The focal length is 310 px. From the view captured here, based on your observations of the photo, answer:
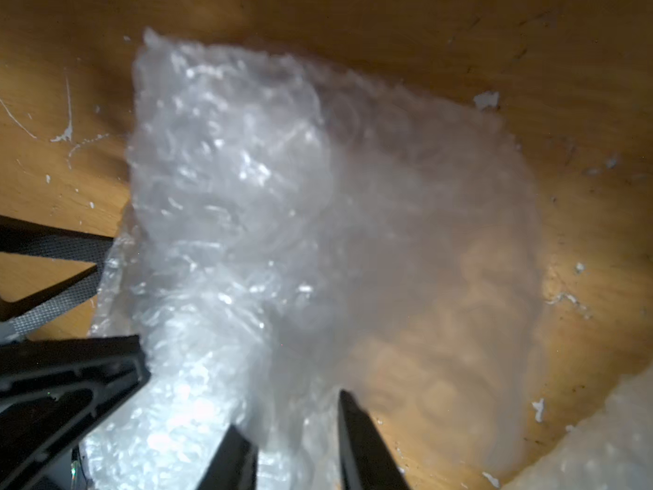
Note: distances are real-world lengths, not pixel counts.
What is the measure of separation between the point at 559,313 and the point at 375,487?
10.4 cm

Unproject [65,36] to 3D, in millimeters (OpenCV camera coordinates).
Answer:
(-146, -109, 156)

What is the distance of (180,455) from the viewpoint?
11.7 cm

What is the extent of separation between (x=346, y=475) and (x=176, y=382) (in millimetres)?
68

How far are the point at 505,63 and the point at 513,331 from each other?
9.4cm

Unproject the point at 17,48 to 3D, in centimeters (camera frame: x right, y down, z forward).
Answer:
(-19.3, -11.4, 17.1)

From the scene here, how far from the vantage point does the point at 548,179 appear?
0.12 metres

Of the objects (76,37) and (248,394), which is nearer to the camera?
(248,394)

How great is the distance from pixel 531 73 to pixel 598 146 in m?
0.03

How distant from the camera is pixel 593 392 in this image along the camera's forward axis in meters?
0.14

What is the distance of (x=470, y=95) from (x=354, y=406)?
101mm

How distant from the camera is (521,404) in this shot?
151mm

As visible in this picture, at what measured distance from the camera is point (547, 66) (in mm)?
104

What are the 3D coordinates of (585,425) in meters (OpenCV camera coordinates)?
(0.104, 0.069, 0.144)

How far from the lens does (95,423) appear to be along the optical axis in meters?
0.10

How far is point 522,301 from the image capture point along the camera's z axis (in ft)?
0.44

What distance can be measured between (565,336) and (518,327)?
0.051ft

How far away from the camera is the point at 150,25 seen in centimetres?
13.8

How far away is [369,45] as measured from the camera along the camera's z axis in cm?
11.5

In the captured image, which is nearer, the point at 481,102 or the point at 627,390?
the point at 481,102

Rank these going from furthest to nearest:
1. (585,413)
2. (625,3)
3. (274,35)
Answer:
(585,413) → (274,35) → (625,3)

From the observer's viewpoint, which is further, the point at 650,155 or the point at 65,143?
the point at 65,143

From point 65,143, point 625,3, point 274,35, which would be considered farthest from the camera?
point 65,143
